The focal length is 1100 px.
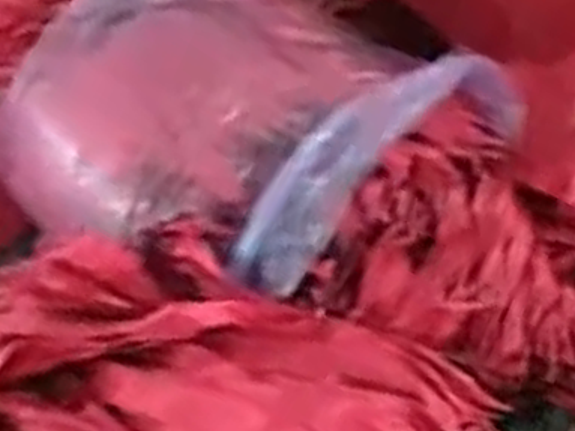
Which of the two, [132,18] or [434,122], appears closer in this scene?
[434,122]

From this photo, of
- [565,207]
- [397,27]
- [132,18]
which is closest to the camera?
[565,207]

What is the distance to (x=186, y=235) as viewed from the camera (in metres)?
0.601

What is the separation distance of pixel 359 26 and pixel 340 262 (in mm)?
378

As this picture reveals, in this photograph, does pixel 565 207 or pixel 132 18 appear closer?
pixel 565 207

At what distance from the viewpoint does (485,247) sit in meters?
0.594

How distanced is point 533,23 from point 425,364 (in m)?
0.319

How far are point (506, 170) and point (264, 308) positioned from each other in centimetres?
15.7

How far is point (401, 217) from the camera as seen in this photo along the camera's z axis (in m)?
0.585

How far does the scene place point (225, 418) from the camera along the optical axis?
0.551 meters

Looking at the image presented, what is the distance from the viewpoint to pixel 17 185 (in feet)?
2.376

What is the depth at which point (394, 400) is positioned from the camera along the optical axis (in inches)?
21.91

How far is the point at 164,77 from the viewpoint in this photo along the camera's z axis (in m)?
0.725

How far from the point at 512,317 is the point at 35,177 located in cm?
30.6

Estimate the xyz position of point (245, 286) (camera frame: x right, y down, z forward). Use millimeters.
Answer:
(-21, 37, 592)

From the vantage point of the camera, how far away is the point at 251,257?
0.587m

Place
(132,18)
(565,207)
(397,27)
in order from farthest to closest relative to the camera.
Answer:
1. (397,27)
2. (132,18)
3. (565,207)

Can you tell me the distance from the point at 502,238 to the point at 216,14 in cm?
26.7

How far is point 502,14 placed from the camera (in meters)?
0.745

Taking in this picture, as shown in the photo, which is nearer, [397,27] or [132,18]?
[132,18]

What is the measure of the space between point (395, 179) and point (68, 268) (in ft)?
0.577

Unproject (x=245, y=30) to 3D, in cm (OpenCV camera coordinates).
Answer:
(-2.6, -12.3, 75.1)

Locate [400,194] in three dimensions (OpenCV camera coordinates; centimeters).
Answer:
(6.0, -1.1, 58.8)
